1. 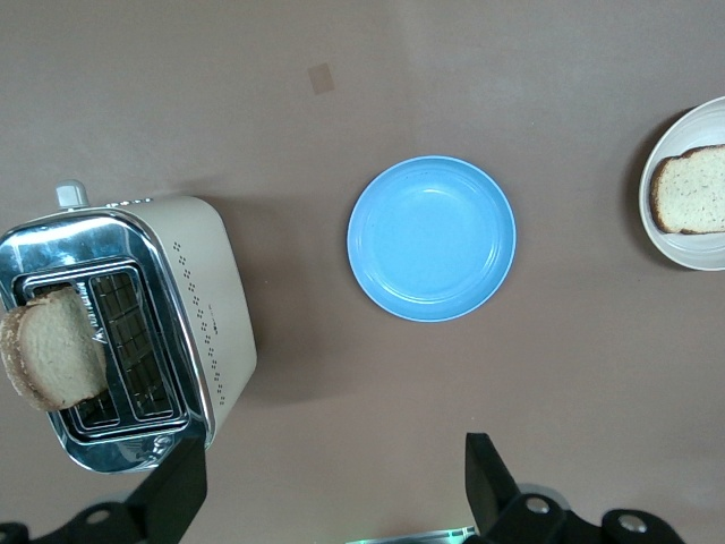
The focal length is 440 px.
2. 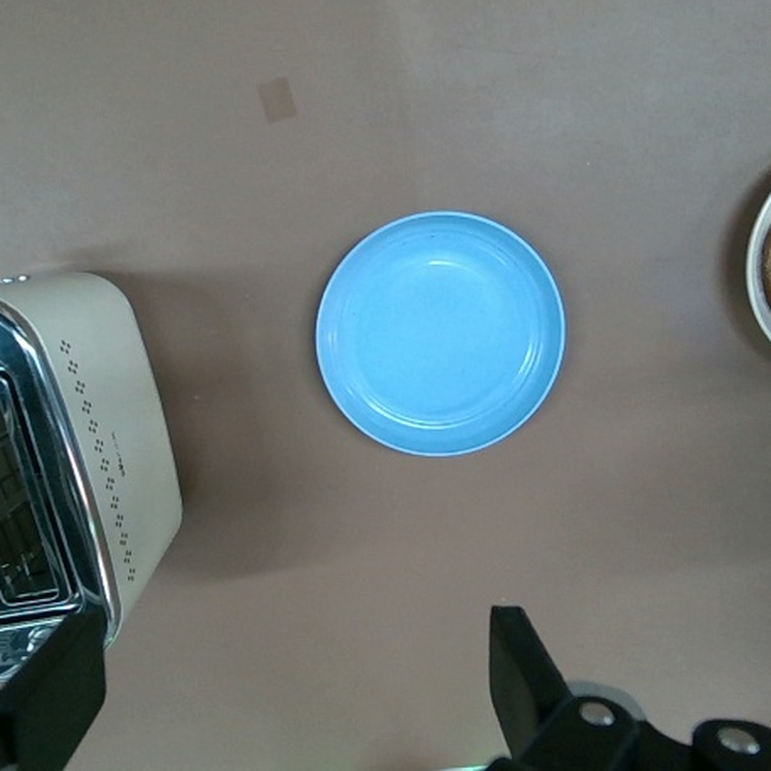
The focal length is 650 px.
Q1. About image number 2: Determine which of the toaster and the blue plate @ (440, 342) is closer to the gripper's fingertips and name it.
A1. toaster

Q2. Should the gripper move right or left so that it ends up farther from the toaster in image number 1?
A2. right

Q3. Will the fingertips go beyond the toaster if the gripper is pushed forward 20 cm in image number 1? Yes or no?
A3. No

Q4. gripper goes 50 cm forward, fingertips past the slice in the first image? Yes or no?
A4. Yes

